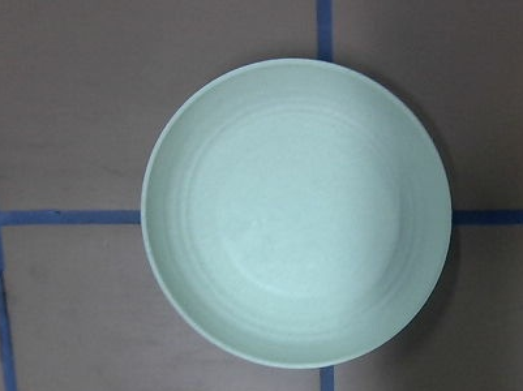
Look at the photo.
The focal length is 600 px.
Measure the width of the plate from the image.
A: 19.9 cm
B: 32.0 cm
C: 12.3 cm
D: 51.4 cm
A
